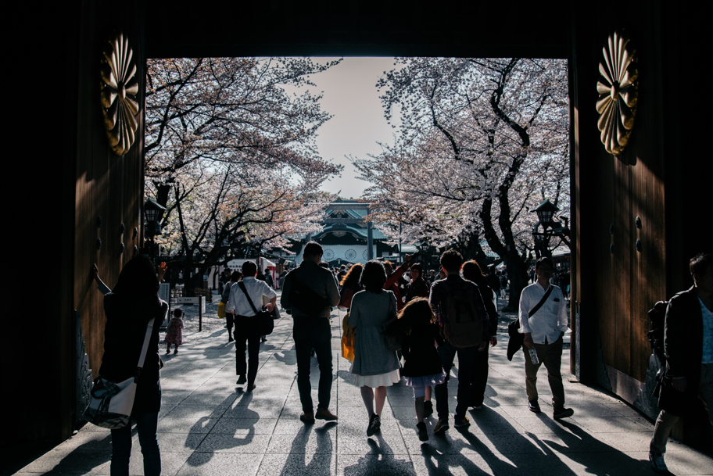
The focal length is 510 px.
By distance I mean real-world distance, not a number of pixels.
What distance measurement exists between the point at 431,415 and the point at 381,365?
1.22 metres

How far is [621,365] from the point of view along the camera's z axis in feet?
18.9

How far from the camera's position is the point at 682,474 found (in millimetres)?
3757

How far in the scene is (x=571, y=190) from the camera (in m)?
6.96

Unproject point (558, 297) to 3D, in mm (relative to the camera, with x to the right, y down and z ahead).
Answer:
(2077, 610, 5262)

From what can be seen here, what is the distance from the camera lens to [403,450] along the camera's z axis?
4.27m

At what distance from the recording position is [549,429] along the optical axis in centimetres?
486

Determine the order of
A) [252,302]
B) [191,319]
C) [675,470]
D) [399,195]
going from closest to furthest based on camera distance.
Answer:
[675,470], [252,302], [191,319], [399,195]

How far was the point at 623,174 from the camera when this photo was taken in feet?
18.7

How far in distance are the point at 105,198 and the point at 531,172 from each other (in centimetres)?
1443

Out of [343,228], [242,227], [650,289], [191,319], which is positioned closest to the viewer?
[650,289]

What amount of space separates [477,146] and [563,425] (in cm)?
1187

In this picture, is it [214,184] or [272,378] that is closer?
[272,378]

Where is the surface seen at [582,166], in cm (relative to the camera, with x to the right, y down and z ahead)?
(294, -94, 669)

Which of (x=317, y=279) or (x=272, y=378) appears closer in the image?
(x=317, y=279)

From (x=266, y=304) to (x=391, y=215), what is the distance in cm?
2176

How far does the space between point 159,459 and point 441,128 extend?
14.5 m

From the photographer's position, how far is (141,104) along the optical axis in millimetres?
6807

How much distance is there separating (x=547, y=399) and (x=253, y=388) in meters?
3.60

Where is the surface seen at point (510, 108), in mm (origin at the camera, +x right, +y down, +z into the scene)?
(4541, -3834, 15196)

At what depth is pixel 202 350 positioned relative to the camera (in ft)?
33.3

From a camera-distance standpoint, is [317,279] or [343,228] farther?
[343,228]

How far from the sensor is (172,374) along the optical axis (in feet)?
24.9
